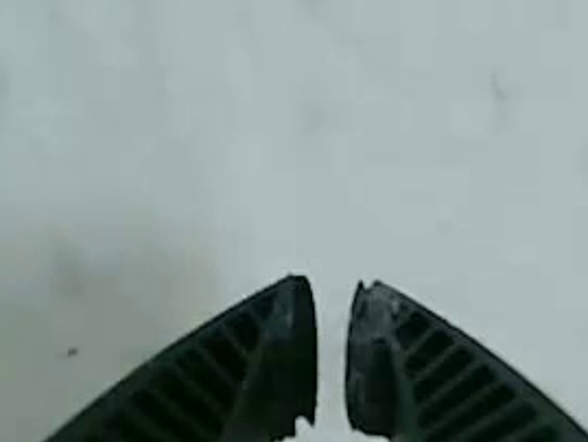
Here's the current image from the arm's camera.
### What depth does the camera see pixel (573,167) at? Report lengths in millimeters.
~173 mm

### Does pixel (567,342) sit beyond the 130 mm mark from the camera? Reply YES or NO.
YES

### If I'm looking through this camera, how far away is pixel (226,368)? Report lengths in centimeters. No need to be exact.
~12 cm

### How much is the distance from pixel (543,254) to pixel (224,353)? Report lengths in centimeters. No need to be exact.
~7 cm

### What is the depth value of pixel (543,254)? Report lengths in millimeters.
~169 mm

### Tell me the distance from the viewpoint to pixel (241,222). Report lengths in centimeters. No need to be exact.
~15 cm

